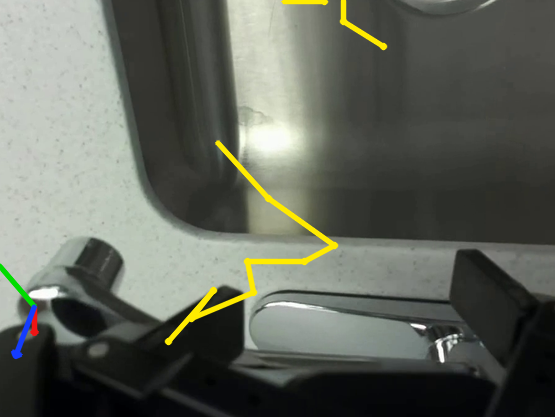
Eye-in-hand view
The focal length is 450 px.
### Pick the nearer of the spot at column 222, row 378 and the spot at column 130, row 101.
The spot at column 222, row 378 is closer.

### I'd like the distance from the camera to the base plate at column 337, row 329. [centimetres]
The base plate at column 337, row 329 sits about 28.3 centimetres away.

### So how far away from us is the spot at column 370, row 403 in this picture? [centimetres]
Somewhere near 8.8 centimetres.

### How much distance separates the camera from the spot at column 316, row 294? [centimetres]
Close to 28.3 centimetres.

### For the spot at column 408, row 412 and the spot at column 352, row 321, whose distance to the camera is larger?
The spot at column 352, row 321 is deeper.

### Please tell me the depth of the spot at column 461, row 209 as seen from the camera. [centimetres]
37.1 centimetres from the camera.

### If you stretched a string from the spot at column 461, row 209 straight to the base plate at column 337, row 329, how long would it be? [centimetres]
Around 15.7 centimetres.

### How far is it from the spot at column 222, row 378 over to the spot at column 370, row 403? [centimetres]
Somewhere around 2.9 centimetres.

